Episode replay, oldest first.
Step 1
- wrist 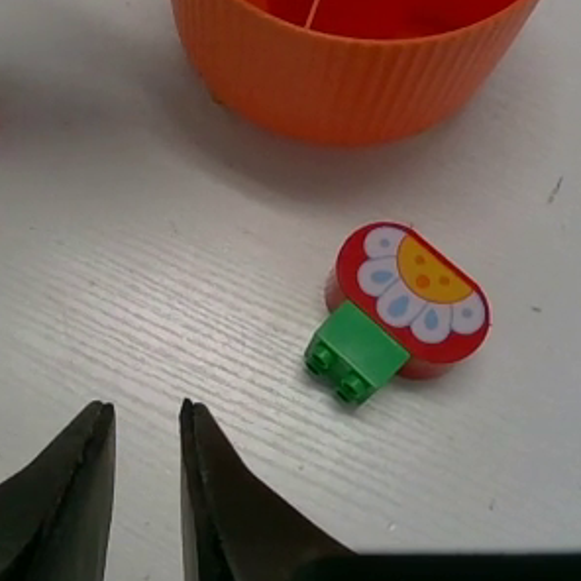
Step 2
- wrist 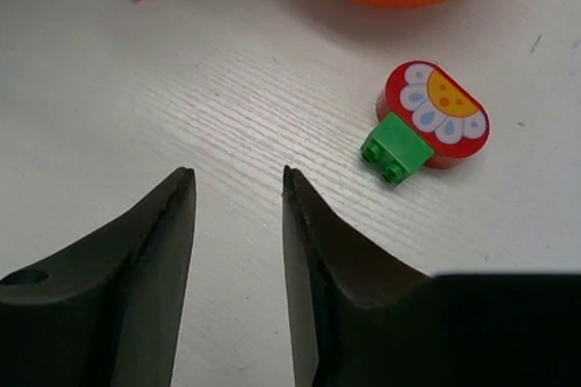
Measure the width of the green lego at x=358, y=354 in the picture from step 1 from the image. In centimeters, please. roughly 3.1 centimeters
